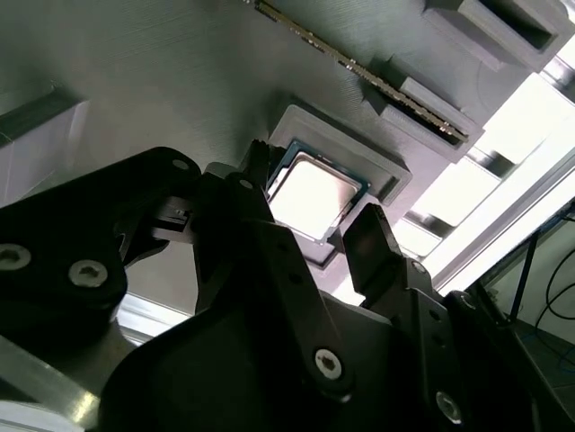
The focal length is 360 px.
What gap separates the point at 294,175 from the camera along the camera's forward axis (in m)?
0.141

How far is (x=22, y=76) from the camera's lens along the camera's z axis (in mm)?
133

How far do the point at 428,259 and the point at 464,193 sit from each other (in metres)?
0.042

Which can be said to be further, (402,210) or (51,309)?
(402,210)

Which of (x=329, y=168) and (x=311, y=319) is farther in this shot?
(x=329, y=168)

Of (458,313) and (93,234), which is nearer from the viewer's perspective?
(93,234)

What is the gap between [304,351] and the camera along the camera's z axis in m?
0.063

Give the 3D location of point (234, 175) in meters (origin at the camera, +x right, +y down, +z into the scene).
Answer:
(-0.017, -0.012, 0.115)

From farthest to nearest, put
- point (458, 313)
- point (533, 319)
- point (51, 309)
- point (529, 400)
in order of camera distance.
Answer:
point (533, 319), point (458, 313), point (529, 400), point (51, 309)

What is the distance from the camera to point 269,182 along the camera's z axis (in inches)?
5.69

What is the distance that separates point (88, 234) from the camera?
7.2 centimetres

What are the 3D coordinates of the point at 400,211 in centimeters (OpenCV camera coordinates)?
(5.3, -0.1, 16.6)

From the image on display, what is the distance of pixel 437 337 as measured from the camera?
0.085 meters

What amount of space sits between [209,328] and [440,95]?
0.399 ft

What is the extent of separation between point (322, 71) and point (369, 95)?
0.065 ft

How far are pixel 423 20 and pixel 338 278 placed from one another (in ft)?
0.405

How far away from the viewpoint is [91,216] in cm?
7.6

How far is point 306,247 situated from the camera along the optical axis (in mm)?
165

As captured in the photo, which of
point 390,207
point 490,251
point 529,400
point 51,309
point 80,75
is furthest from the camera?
point 490,251

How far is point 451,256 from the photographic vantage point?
0.626 feet

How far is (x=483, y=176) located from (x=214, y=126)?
0.124 m

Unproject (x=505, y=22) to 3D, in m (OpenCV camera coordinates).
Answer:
(0.068, -0.060, 0.110)

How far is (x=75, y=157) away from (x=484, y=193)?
18.7cm
